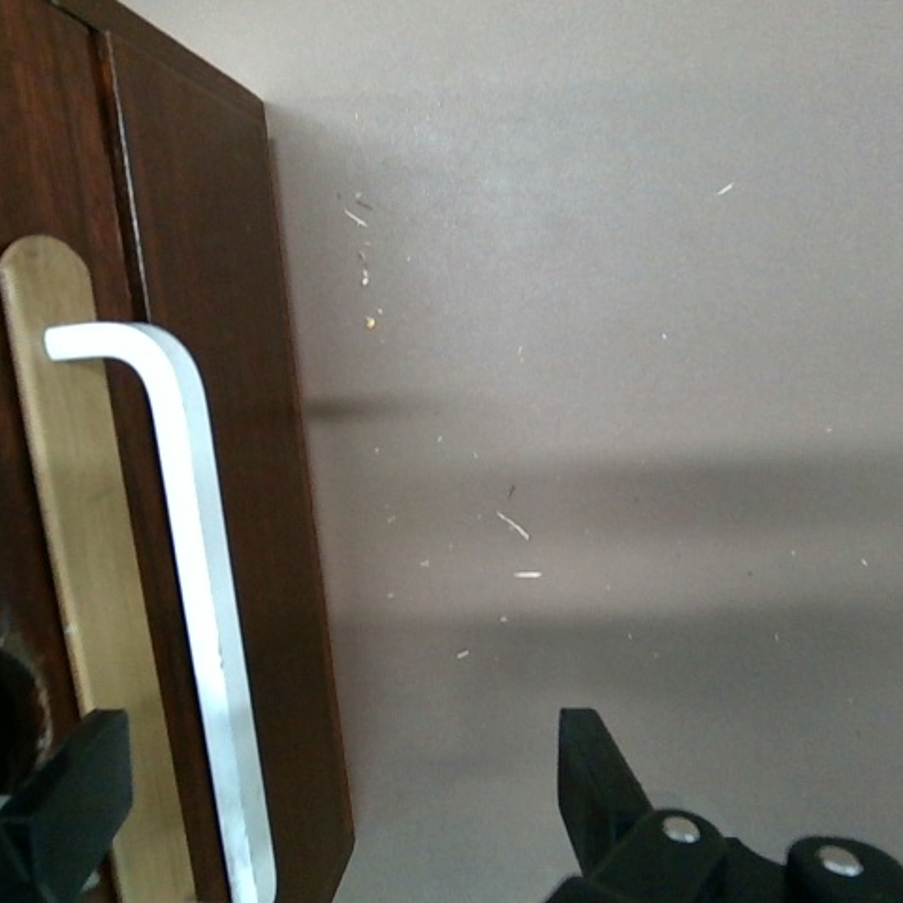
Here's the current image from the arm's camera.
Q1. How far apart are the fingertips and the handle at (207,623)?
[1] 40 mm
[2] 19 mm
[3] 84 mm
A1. [1] 40 mm

